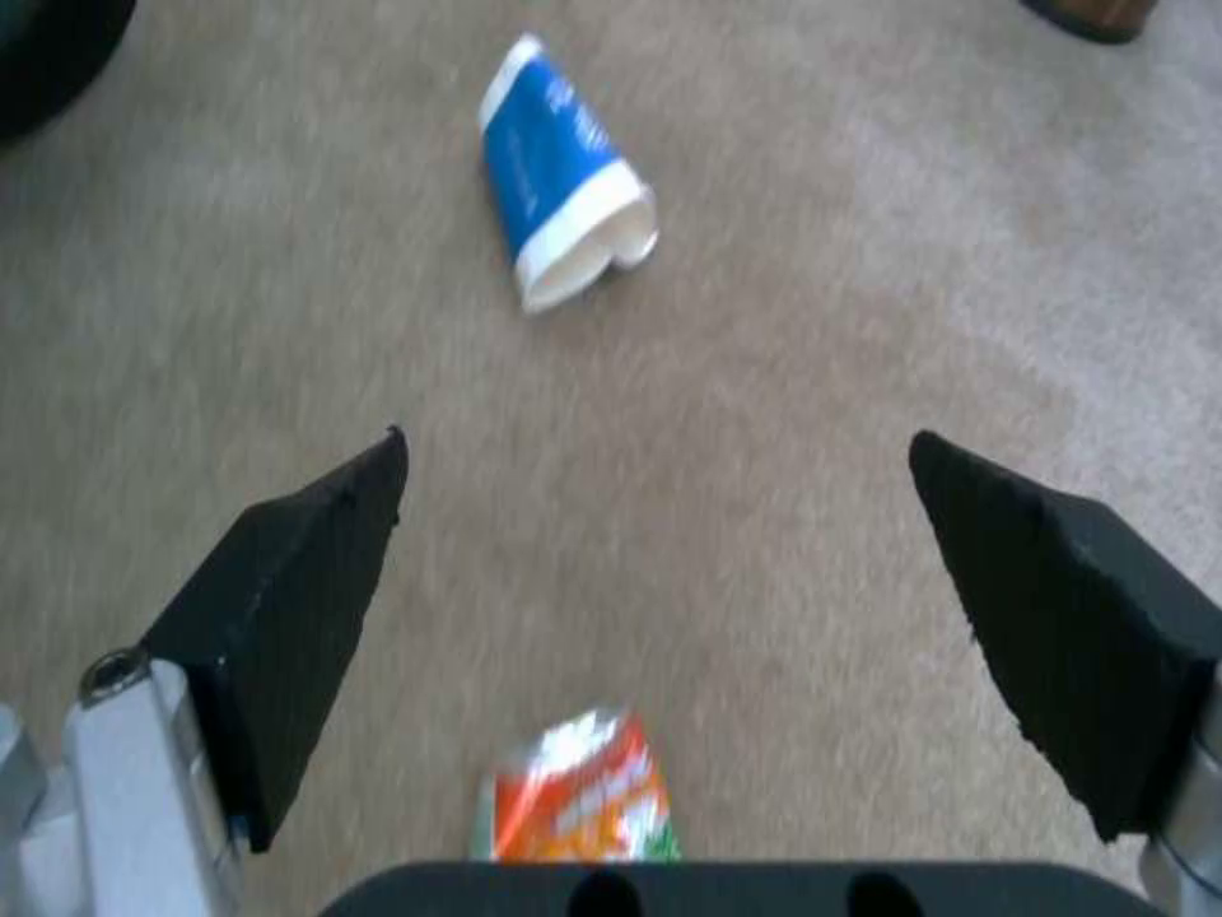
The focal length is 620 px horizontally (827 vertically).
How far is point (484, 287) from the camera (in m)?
0.398
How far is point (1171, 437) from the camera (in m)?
0.466
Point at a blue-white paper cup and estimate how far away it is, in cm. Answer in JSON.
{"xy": [560, 190], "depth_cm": 37.4}
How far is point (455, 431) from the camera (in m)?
0.354
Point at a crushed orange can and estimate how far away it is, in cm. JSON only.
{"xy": [581, 796], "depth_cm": 25.7}
